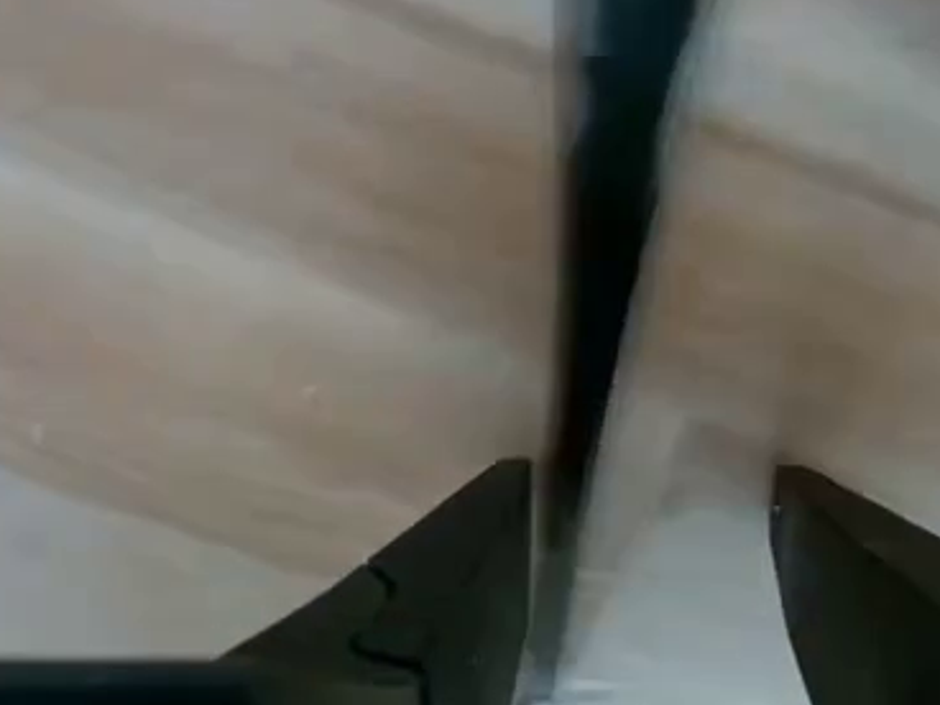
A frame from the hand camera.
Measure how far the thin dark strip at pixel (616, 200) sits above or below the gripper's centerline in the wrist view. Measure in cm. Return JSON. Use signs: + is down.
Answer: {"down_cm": -3.9}
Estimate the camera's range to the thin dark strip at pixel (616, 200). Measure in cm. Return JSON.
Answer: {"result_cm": 9.9}
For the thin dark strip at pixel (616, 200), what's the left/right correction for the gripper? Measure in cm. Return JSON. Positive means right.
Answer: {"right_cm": -0.6}
